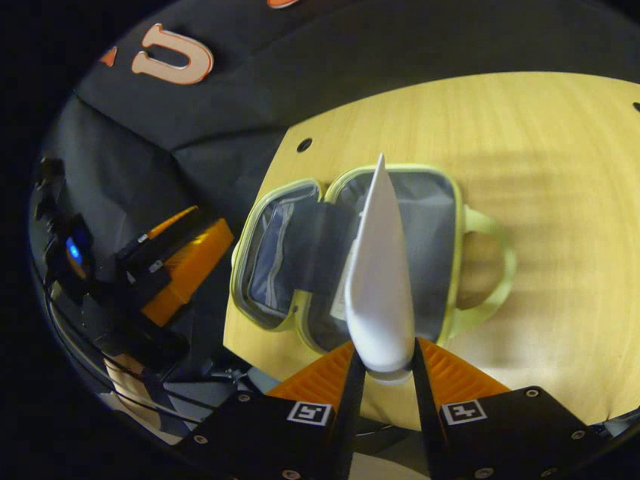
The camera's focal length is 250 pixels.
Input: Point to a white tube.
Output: column 378, row 289
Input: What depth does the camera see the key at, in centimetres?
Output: No key in view, so I can't say.
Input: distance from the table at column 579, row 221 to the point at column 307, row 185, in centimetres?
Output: 47.3 centimetres.
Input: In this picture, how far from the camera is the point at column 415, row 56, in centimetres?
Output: 36.1 centimetres.
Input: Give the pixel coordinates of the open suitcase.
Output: column 426, row 207
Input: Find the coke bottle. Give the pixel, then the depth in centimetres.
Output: This photo doesn't show any coke bottle.
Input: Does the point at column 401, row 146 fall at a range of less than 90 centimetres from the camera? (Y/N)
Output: Y.
